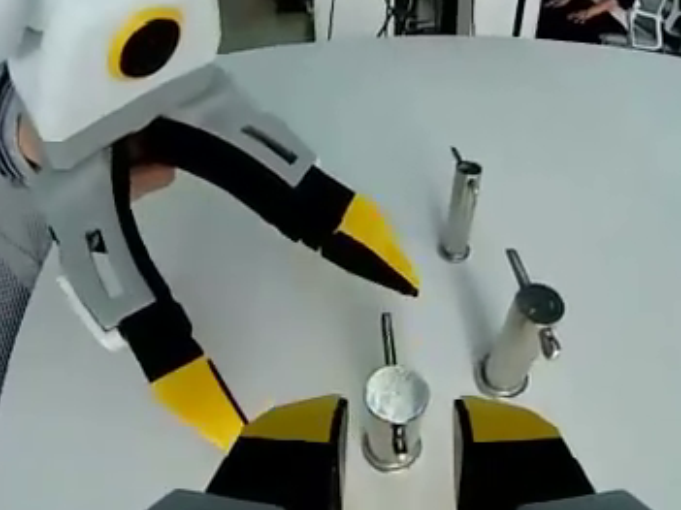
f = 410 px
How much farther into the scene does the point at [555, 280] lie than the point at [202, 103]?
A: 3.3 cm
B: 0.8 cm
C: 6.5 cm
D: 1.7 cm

C

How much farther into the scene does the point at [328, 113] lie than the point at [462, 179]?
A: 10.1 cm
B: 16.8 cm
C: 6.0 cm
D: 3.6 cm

B

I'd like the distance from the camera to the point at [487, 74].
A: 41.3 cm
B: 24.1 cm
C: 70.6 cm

A

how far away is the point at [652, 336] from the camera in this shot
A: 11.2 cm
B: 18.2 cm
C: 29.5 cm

B

